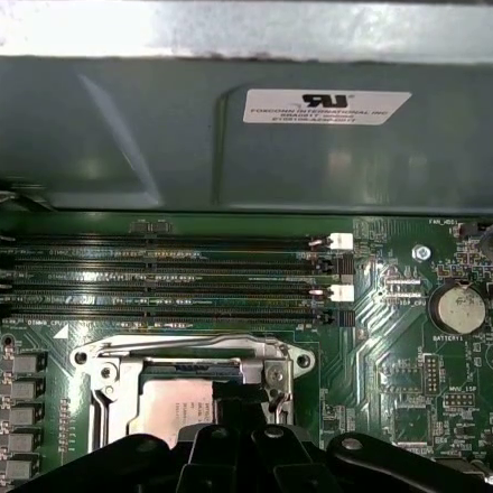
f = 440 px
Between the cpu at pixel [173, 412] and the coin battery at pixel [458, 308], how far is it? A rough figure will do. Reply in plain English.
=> roughly 13 centimeters
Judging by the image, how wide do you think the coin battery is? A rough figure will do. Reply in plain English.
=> Maybe 2 centimeters.
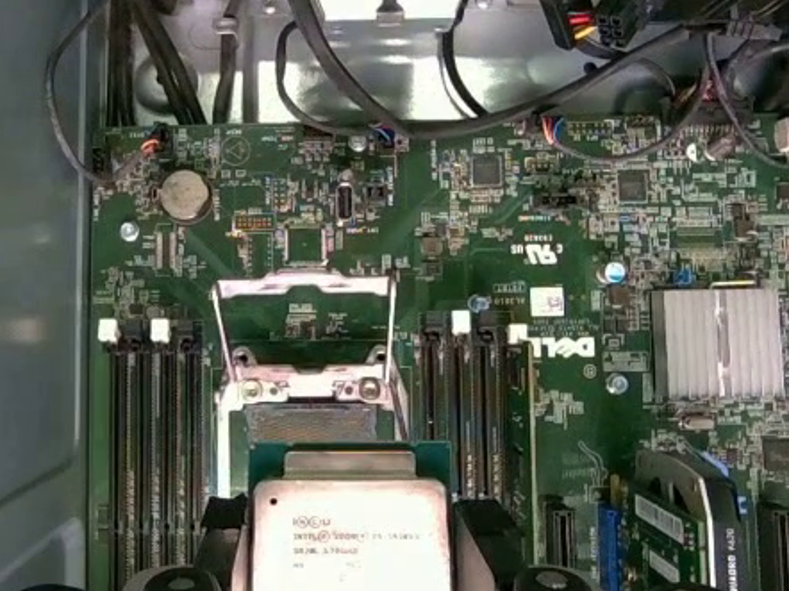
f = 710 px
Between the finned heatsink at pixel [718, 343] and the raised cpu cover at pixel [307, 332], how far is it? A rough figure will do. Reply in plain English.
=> roughly 16 centimeters
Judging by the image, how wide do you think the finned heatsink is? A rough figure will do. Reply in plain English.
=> Maybe 5 centimeters.
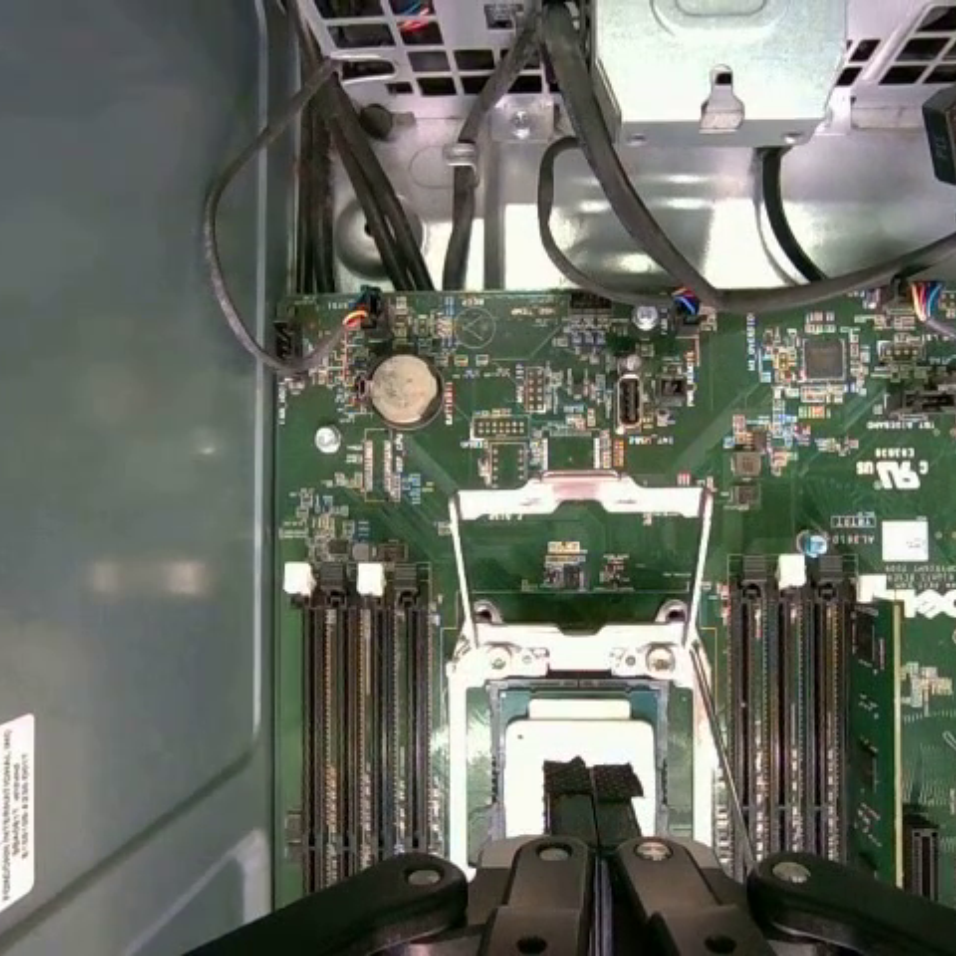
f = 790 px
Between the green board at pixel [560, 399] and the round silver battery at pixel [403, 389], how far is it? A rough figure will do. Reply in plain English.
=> roughly 5 centimeters
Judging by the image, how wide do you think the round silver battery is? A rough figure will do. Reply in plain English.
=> Maybe 2 centimeters.
